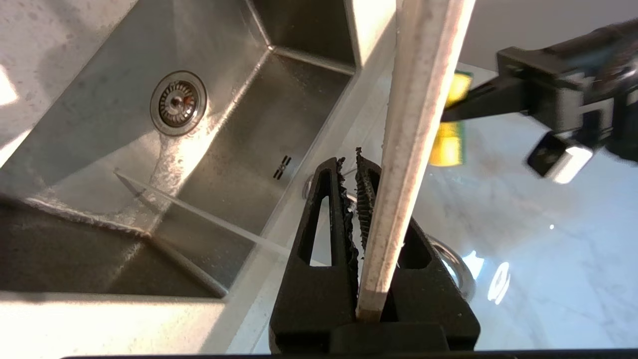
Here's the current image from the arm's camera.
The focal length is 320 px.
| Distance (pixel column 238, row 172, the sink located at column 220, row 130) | 10.1 centimeters |
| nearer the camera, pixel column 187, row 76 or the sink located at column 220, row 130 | pixel column 187, row 76 |
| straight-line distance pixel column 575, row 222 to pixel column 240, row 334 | 65.8 centimeters |
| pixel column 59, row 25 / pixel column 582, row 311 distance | 75.7 centimeters |
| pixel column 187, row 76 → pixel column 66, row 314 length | 40.0 centimeters |
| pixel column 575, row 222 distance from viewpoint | 59.9 centimeters |
